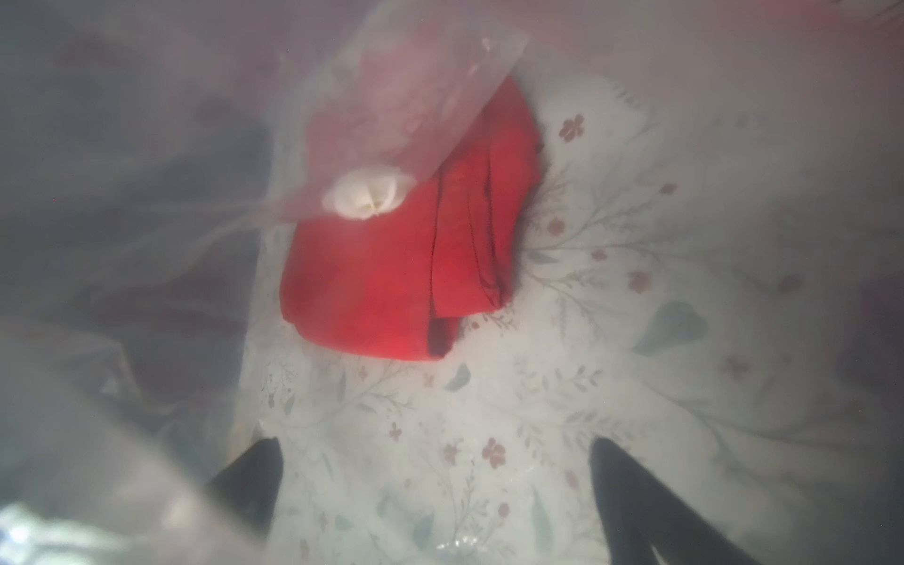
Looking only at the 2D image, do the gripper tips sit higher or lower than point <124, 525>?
higher
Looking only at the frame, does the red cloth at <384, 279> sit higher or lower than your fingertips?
higher
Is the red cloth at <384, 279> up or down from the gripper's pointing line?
down
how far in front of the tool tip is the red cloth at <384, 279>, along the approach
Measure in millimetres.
159 millimetres
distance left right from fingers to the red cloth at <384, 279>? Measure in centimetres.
left 4.6 centimetres
